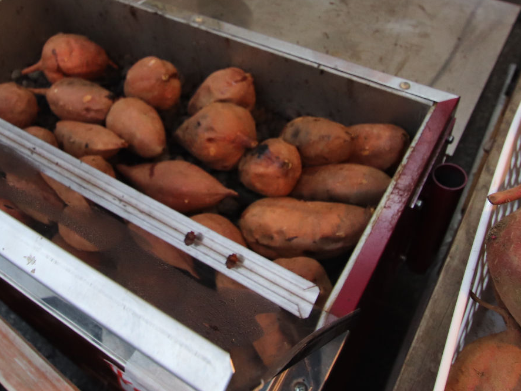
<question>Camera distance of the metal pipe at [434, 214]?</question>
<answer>630 millimetres</answer>
